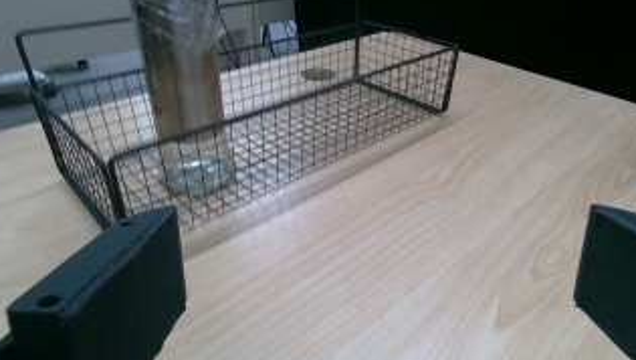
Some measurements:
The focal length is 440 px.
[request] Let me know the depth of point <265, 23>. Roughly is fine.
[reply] 71 inches
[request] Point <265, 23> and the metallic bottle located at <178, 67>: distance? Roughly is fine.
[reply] 63 inches
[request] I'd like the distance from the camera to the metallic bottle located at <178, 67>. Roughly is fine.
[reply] 12 inches
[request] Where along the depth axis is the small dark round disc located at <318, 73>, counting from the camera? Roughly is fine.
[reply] 24 inches
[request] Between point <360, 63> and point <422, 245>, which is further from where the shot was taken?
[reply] Point <360, 63>
